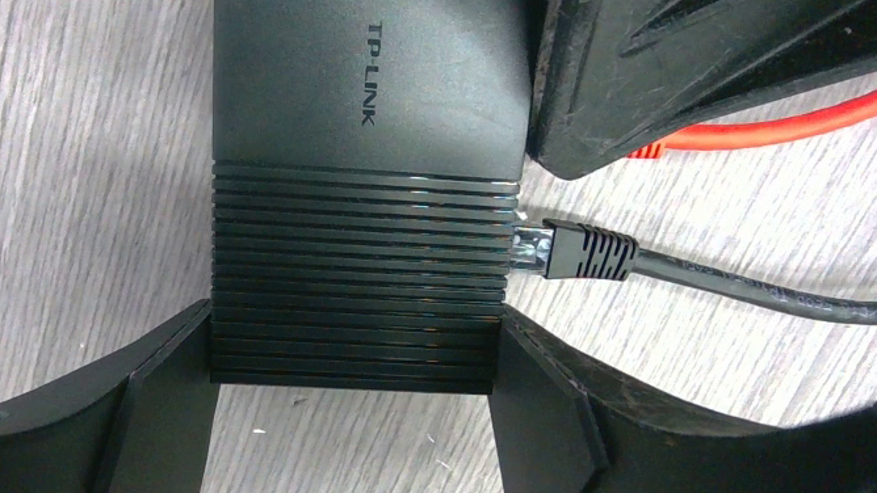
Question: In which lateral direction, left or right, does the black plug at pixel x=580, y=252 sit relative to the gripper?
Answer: right

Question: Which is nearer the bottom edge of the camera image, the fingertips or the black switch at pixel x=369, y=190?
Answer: the fingertips

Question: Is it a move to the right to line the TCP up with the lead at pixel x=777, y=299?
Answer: yes

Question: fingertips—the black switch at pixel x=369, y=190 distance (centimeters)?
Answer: about 4.4 centimeters

